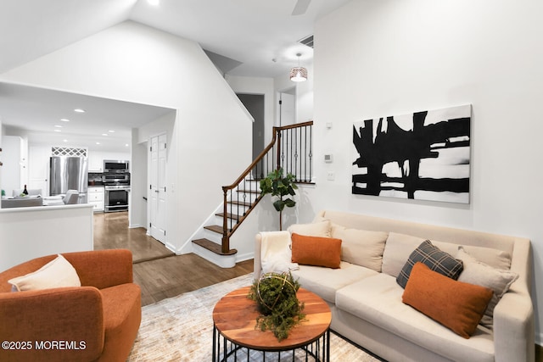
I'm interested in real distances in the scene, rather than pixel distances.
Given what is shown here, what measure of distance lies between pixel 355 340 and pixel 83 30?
14.9 feet

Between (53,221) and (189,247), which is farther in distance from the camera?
(189,247)

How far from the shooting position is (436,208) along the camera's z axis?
271cm

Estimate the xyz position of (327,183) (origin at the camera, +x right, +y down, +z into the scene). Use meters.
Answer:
(0.81, 0.04, 3.80)

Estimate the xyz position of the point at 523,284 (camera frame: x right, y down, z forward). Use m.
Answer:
(1.73, 0.71, 1.79)

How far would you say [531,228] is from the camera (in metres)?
2.18

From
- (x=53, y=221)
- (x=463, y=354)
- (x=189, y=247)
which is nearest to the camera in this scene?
(x=463, y=354)

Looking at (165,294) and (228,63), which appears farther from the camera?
(228,63)

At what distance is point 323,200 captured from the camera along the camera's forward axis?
385 cm

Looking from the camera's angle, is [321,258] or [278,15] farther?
[278,15]

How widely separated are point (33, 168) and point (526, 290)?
35.5ft

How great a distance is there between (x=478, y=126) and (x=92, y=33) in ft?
15.6

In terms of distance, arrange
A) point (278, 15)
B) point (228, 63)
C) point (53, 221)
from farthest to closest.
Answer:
point (228, 63) → point (278, 15) → point (53, 221)

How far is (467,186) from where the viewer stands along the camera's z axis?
2.48m

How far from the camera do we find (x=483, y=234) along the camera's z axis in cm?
234

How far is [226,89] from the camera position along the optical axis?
512 cm

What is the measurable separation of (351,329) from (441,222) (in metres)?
1.44

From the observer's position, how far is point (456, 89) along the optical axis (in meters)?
2.58

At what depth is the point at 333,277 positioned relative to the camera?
2.46m

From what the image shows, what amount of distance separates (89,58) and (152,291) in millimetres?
3233

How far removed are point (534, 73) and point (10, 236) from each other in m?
5.45

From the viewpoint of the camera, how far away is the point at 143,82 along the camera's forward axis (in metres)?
4.09

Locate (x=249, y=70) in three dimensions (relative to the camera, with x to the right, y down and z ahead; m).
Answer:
(-0.50, -2.57, 6.07)
